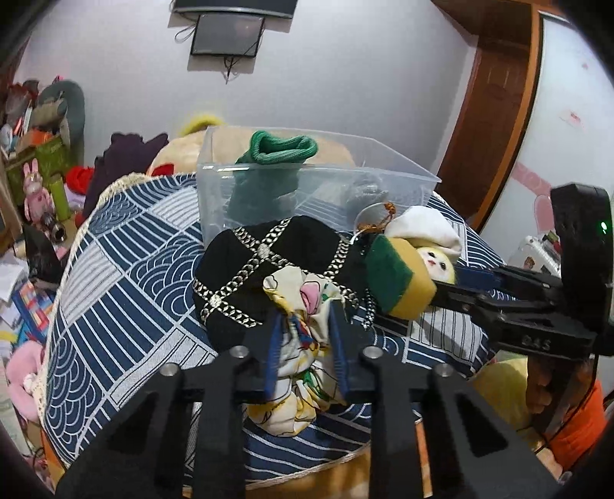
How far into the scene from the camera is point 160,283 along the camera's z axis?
6.25 inches

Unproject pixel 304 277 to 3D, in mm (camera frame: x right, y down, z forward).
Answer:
(-1, 16, 127)

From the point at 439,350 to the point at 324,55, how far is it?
5.591 feet

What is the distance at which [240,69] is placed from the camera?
3.615 feet

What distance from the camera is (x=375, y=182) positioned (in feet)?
0.696

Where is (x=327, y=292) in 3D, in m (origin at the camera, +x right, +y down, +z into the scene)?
(0.011, 0.024, 0.126)

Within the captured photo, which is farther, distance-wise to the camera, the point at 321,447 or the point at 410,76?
the point at 410,76

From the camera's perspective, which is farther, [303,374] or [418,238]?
[418,238]

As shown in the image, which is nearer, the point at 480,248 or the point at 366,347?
the point at 366,347

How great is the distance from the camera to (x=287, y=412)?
0.089 meters

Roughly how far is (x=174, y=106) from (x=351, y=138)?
4.498 feet

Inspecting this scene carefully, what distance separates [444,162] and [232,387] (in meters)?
2.565

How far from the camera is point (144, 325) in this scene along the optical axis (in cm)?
12.9

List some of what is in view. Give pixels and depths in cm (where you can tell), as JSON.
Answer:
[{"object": "floral scrunchie", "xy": [303, 307], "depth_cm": 11.4}, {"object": "bed", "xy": [127, 269], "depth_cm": 16.1}, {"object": "black chained pouch", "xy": [269, 269]}]

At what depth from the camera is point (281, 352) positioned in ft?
0.326

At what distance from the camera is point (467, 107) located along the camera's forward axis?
157.2cm

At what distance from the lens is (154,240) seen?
0.635 feet

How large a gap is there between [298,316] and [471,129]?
2.423 metres
